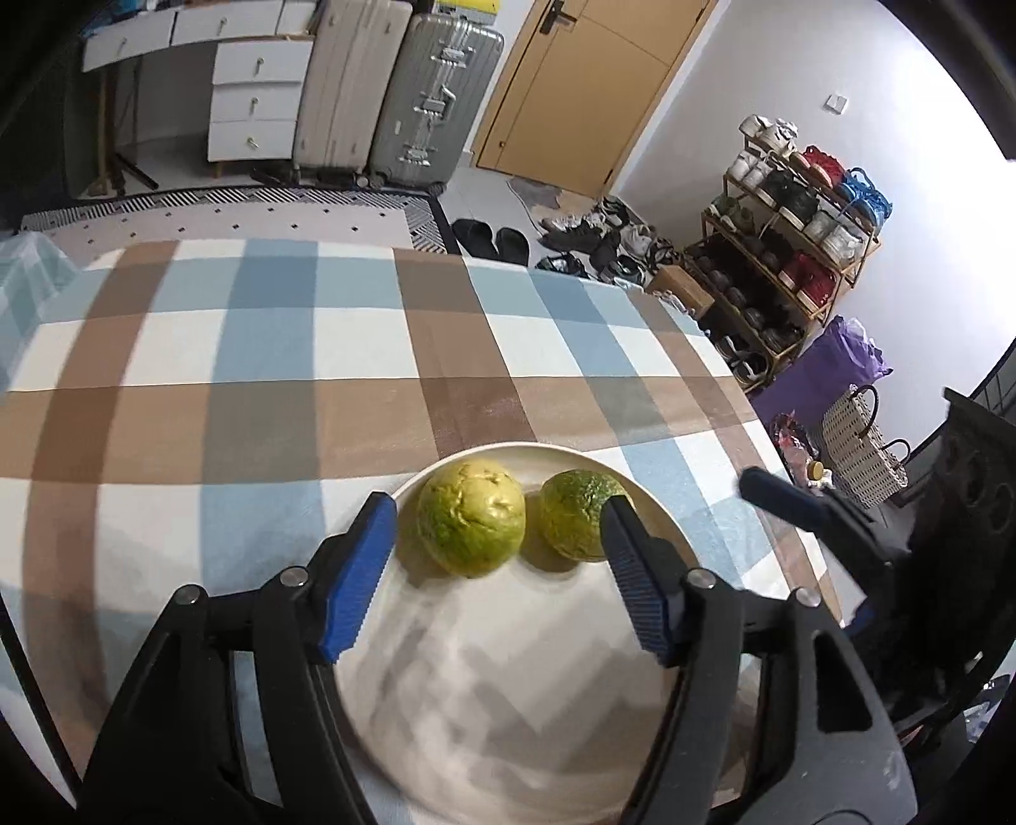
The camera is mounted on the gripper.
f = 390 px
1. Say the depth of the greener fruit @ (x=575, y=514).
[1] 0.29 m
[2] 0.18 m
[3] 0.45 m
[2] 0.18 m
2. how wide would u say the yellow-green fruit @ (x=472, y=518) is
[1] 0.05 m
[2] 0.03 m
[1] 0.05 m
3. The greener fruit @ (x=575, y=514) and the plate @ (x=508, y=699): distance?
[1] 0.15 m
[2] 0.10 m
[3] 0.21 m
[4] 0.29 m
[2] 0.10 m
